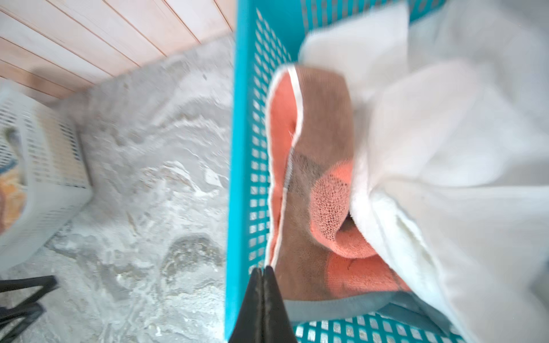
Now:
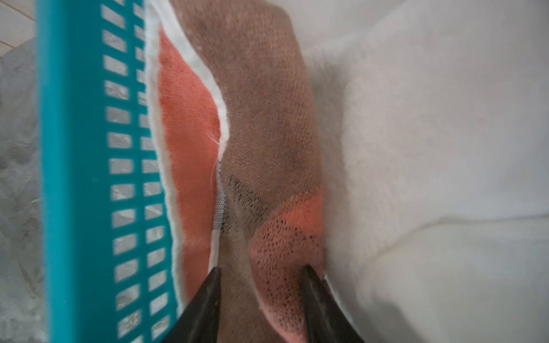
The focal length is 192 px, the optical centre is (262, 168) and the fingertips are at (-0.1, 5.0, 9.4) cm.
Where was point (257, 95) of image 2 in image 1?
[325, 110]
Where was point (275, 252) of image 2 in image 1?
[326, 192]
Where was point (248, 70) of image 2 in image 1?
[321, 100]
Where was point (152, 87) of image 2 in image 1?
[270, 105]
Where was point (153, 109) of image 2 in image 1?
[268, 115]
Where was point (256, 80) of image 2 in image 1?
[325, 102]
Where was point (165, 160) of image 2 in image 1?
[270, 142]
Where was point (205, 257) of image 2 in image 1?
[280, 202]
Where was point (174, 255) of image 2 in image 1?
[270, 192]
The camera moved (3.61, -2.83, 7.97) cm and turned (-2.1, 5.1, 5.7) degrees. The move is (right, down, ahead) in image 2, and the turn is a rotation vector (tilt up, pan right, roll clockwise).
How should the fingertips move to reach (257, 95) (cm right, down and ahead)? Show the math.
Same point in image 1: (325, 110)
Lens distortion: small
Corrected for the turn = (325, 110) rotated by (2.1, -5.1, -5.7) degrees = (301, 99)
Parallax in x = 301 - 257 = 44 px
Pixels from centre = 301 - 262 = 39 px
Depth = (focal length · move right - pixels from centre · move ahead) / parallax = (192 · 3.61 - 39 · 7.97) / 44 = (693.12 - 310.83) / 44 = 382.29 / 44 = 8.7 cm
Right of the camera ≈ -0.2 cm
Down from the camera ≈ -3.1 cm
From the fingertips = (right, down, depth) - fingertips = (-0.2, -3.1, 8.7) - (-0.1, 5.0, 9.4) = (-0.1, -8.1, -0.7) cm
Is that point where the fingertips would close? no
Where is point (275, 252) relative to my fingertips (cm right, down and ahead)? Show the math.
Same point in image 1: (326, 192)
Lens distortion: small
Corrected for the turn = (326, 192) rotated by (2.1, -5.1, -5.7) degrees = (309, 179)
Parallax in y = 179 - 252 = -73 px
Pixels from centre = 179 - 168 = 11 px
Depth = (focal length · move down - pixels from centre · move ahead) / parallax = (192 · (-2.83) - 11 · 7.97) / (-73) = (-543.36 - 87.67) / (-73) = -631.03 / (-73) = 8.6 cm
Right of the camera ≈ 0.6 cm
Down from the camera ≈ 3.6 cm
From the fingertips = (right, down, depth) - fingertips = (0.6, 3.6, 8.6) - (-0.1, 5.0, 9.4) = (0.7, -1.4, -0.8) cm
Is that point where the fingertips would close? maybe
